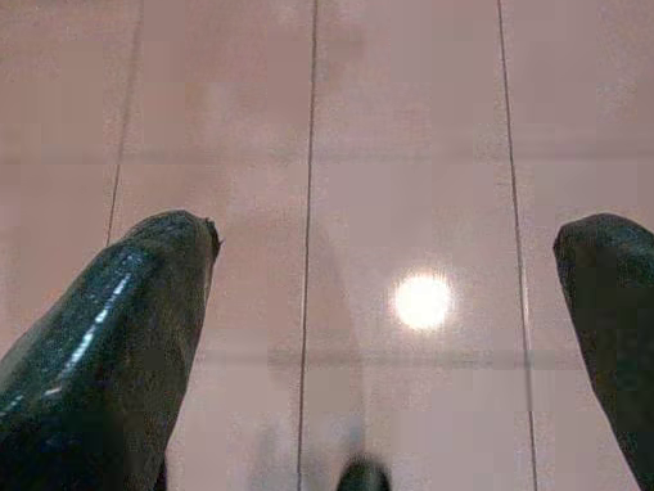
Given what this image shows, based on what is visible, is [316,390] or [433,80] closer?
[316,390]

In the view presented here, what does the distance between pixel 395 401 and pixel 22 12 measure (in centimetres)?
89.0

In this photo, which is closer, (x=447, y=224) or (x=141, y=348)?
(x=141, y=348)

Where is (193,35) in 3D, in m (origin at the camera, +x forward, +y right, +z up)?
(0.862, -0.222, 0.352)

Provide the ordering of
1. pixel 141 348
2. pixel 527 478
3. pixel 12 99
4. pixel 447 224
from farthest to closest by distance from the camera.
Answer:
1. pixel 12 99
2. pixel 447 224
3. pixel 527 478
4. pixel 141 348

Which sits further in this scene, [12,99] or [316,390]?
[12,99]

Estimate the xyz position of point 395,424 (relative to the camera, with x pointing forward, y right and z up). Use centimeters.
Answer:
(66.8, 8.7, -22.6)

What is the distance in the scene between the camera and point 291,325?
716 millimetres

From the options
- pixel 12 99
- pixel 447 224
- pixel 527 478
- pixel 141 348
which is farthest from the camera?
pixel 12 99

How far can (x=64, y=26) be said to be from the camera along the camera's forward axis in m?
0.889

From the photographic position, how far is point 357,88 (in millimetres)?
815

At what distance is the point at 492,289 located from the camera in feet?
2.296

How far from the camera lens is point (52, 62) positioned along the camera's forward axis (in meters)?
0.879

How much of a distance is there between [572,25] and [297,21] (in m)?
0.452

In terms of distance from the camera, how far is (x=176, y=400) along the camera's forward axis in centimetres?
8.3

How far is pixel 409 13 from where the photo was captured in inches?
32.83

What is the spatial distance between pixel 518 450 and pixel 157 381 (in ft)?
2.189

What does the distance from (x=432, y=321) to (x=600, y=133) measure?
0.403 metres

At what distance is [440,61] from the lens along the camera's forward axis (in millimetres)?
813

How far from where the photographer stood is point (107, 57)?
869 mm

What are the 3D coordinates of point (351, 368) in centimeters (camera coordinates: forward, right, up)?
(69.3, 3.3, -16.0)

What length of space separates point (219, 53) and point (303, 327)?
0.471 meters

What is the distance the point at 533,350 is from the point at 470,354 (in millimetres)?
81
